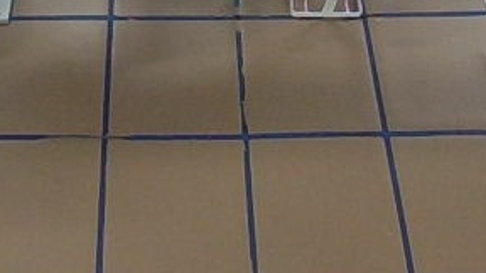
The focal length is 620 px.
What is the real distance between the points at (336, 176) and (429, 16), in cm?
37.9
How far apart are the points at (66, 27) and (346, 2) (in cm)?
53.4
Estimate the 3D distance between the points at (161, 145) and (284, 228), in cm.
24.0
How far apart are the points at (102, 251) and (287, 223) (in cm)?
29.6
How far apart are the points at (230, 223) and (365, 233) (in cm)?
21.2
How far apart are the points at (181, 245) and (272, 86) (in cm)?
32.0
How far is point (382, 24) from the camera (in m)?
1.167
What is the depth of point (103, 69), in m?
1.127
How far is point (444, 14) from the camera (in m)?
1.177
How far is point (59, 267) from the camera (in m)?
0.958
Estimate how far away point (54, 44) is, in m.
1.150
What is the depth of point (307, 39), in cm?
115.4
